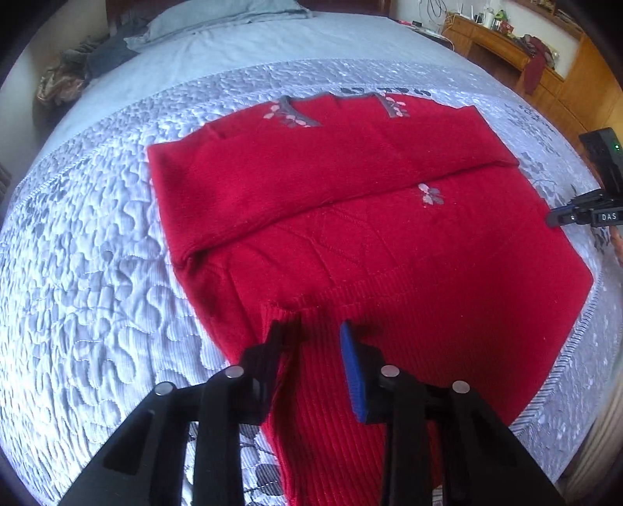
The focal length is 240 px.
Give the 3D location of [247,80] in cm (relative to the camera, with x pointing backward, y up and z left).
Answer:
(-32.1, 32.7, 11.1)

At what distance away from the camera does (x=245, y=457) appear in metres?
0.100

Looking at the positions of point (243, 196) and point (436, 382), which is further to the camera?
point (243, 196)

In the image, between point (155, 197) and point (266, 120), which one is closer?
point (155, 197)

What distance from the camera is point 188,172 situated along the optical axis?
7.45 inches

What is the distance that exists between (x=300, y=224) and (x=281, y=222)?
0.014 m

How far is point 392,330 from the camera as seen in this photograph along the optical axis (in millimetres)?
139

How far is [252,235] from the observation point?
6.58 inches

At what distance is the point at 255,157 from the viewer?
209mm

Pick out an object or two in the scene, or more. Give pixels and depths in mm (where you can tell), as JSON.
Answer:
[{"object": "wooden desk", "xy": [505, 41]}, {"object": "pillow", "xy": [218, 16]}, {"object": "quilted bedspread", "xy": [85, 272]}, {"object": "red knit sweater", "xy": [350, 242], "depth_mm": 168}]

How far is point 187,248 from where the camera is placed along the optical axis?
157 millimetres

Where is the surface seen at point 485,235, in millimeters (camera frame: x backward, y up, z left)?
(-180, 28, -164)

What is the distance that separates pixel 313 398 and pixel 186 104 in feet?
1.357

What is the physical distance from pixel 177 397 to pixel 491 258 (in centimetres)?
23.5

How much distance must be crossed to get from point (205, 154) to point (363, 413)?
0.800 feet

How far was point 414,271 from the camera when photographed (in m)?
0.158

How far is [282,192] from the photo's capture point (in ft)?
0.608

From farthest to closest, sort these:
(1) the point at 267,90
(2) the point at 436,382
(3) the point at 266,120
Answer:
(1) the point at 267,90, (3) the point at 266,120, (2) the point at 436,382
